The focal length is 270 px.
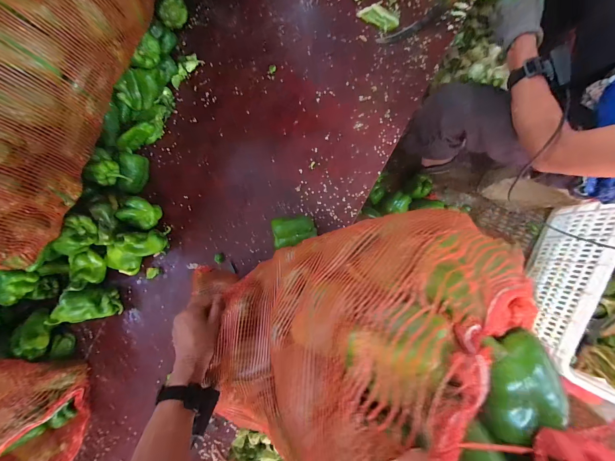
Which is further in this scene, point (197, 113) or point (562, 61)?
point (197, 113)

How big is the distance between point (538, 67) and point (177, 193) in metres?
0.849

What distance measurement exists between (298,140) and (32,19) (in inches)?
19.73

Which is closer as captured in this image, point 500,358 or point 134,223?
point 500,358

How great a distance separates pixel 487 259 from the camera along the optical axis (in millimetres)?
257

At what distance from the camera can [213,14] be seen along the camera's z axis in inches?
29.40

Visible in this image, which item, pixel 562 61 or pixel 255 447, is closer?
pixel 562 61

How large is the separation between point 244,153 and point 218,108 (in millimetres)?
146

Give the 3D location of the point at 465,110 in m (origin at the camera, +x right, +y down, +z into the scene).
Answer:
(0.374, -0.284, 0.644)

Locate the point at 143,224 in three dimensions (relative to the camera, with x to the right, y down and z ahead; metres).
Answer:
(-0.425, -0.016, 0.704)

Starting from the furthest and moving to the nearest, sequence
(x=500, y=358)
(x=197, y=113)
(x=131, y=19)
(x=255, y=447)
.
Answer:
(x=255, y=447)
(x=197, y=113)
(x=131, y=19)
(x=500, y=358)

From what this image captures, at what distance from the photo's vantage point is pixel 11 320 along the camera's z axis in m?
0.727

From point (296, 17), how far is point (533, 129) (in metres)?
0.628

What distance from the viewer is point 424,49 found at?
680mm

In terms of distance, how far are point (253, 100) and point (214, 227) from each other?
35.7 centimetres

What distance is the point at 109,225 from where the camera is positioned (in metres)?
0.645

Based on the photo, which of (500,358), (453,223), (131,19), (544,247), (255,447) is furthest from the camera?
(544,247)

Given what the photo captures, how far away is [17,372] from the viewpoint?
628mm

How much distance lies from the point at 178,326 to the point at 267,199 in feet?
1.196

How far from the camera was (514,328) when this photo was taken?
0.236m

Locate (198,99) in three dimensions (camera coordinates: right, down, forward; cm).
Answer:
(-30.0, -36.1, 74.6)

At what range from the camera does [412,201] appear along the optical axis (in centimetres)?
95.0

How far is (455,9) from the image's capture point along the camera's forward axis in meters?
0.673
